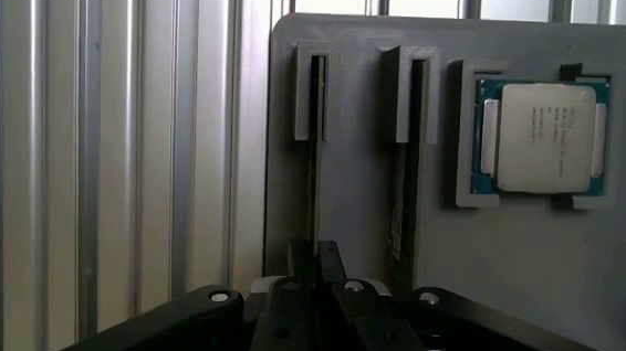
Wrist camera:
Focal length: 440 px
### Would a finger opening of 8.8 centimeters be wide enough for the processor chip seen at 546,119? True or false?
True.

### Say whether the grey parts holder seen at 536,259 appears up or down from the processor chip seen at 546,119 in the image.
down

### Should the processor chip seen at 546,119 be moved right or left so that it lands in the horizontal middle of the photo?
left

